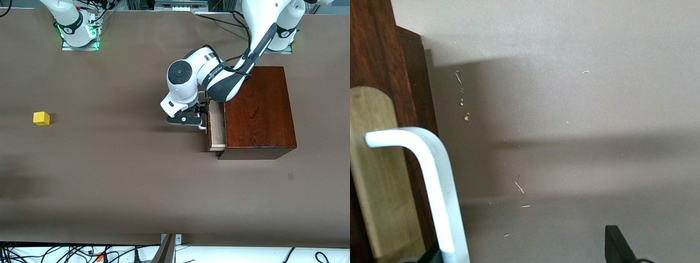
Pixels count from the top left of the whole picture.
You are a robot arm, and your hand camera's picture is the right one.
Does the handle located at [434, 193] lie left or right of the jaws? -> Left, I think.
